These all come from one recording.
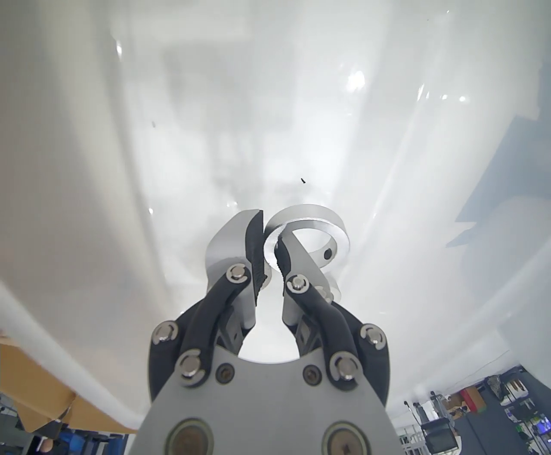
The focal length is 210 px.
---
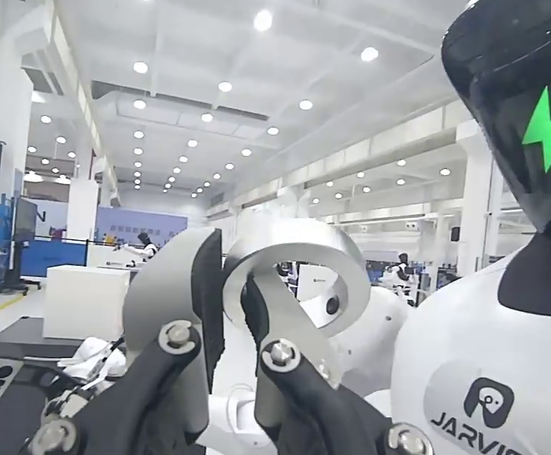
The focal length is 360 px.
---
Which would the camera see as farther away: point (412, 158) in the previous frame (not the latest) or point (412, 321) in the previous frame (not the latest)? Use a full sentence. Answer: Of point (412, 158) in the previous frame (not the latest) and point (412, 321) in the previous frame (not the latest), the one with the larger depth is point (412, 321) in the previous frame (not the latest).
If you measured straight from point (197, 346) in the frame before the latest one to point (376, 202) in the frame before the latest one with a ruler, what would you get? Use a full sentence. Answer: The segment joining point (197, 346) in the frame before the latest one and point (376, 202) in the frame before the latest one has a length of 15.5 cm.
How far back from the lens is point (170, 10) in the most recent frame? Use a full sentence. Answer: The distance between the lens and point (170, 10) in the most recent frame is 477.3 cm.
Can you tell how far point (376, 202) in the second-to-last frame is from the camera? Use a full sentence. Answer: The range from the camera to point (376, 202) in the second-to-last frame is 15.9 cm.
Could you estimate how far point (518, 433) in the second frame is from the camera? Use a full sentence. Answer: Looking through the camera, point (518, 433) in the second frame is about 22.4 cm away.
